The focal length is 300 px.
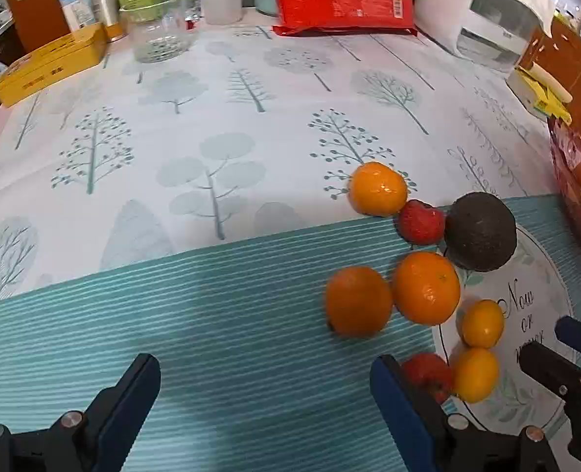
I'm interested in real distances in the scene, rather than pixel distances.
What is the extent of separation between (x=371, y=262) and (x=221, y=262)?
0.100m

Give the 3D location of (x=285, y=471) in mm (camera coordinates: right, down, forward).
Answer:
(0, 128, 128)

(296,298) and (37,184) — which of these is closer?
(296,298)

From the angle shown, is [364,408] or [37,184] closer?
[364,408]

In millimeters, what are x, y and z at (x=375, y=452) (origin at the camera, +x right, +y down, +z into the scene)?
(54, 124, 138)

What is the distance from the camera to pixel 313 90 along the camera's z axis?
29.9cm

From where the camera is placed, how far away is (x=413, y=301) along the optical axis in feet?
0.528

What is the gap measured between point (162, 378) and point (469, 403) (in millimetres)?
202

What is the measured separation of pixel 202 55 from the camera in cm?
33.0

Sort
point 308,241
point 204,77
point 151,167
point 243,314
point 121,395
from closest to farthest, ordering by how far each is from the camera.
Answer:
point 121,395 < point 243,314 < point 308,241 < point 151,167 < point 204,77

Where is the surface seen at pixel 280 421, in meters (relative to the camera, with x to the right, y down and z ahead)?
(-0.004, 0.101, 0.143)

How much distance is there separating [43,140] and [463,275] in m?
0.429

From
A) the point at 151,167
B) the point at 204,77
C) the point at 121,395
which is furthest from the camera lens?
the point at 204,77

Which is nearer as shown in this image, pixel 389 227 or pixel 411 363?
pixel 411 363

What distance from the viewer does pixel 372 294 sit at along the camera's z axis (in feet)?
0.498

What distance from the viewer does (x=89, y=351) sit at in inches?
5.78

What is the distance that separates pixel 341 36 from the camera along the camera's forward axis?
0.402 meters

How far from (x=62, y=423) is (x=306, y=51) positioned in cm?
43.4

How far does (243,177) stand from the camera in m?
0.224

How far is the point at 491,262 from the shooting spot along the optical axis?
17.4 cm

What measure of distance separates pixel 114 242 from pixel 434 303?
21.3cm

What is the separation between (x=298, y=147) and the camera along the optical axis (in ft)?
0.812

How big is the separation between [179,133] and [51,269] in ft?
0.513
